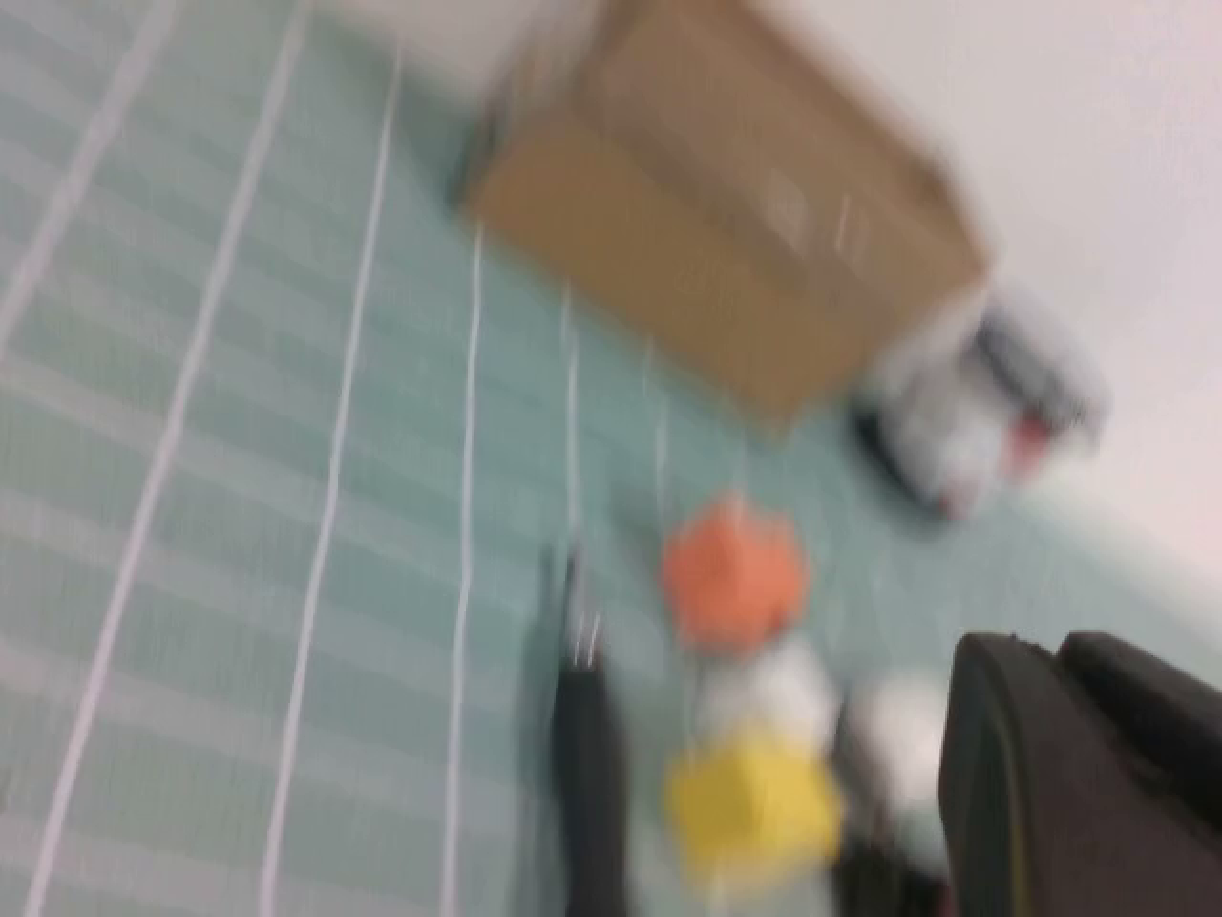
Of the orange block at pixel (732,568) and the screwdriver at pixel (587,765), the one farther from the camera is the orange block.
A gripper closing on the orange block at pixel (732,568) needs an opening of about 59 millimetres.
Taking depth into account, the orange block at pixel (732,568) and the screwdriver at pixel (587,765) are 100 millimetres apart.
